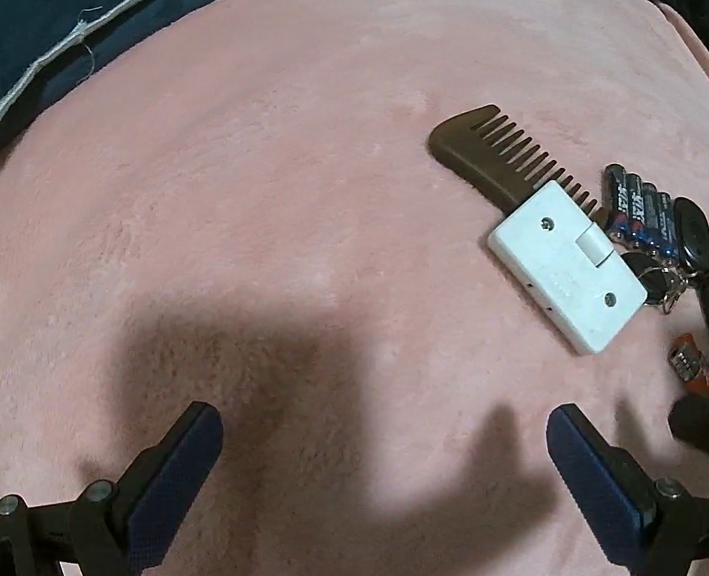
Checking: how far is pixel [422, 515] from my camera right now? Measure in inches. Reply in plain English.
The camera sees pixel [422, 515] at a depth of 4.6 inches.

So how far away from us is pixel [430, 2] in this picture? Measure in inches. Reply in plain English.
The distance from the camera to pixel [430, 2] is 9.3 inches.

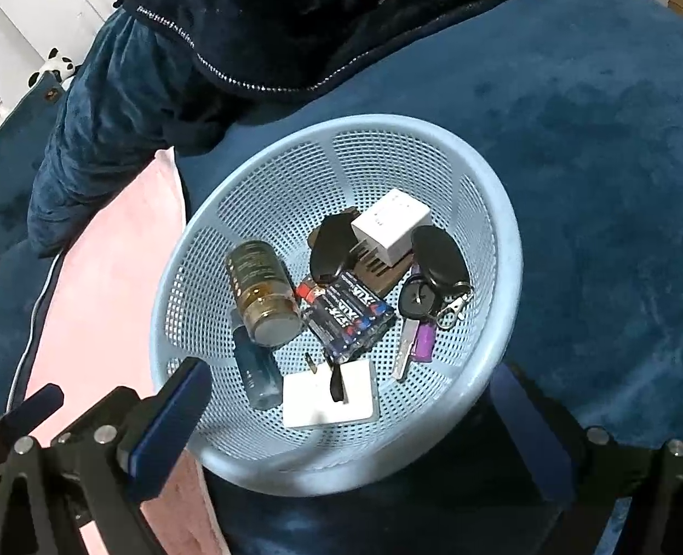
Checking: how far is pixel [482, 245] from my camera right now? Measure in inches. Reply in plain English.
The camera sees pixel [482, 245] at a depth of 7.1 inches.

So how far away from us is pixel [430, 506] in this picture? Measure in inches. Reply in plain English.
The distance from the camera to pixel [430, 506] is 6.5 inches.

